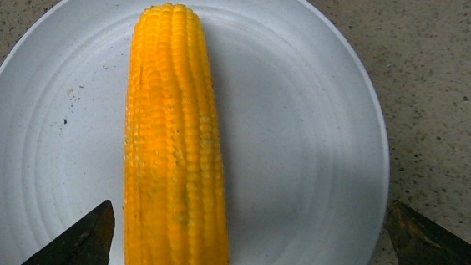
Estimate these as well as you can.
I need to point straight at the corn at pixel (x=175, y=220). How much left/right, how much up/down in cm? Move 3 centimetres left and 3 centimetres down.
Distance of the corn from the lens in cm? Depth: 14 centimetres.
